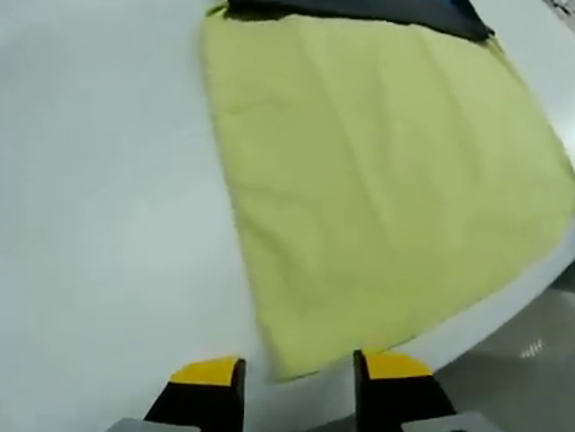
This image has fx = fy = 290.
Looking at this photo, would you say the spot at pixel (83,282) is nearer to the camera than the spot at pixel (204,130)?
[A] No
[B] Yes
B
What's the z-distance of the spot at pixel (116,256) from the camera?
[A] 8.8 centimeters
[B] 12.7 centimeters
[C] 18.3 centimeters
B
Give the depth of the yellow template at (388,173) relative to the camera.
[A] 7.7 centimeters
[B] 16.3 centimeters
B
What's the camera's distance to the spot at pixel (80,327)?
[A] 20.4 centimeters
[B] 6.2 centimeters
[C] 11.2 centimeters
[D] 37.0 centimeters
C
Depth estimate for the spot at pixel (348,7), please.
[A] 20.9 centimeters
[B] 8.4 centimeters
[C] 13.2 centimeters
A
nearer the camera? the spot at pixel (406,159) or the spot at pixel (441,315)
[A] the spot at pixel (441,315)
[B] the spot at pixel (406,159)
A
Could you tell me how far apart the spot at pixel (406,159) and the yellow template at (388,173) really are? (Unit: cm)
1.8 centimeters.
